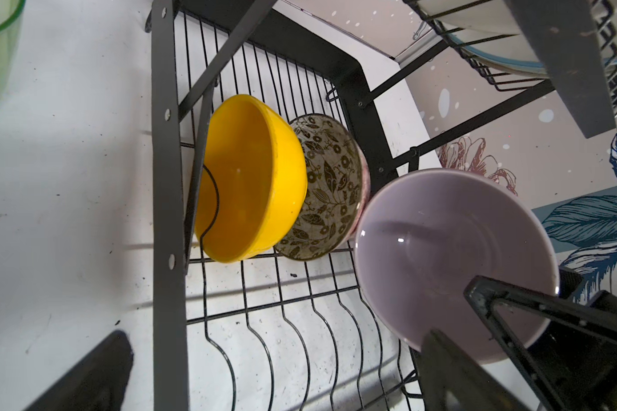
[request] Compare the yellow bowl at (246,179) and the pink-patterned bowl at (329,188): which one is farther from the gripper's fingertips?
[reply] the pink-patterned bowl
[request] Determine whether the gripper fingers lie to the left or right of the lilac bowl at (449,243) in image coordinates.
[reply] left
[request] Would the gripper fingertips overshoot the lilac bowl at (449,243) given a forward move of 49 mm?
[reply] nope
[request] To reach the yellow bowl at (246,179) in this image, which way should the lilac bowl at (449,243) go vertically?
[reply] up
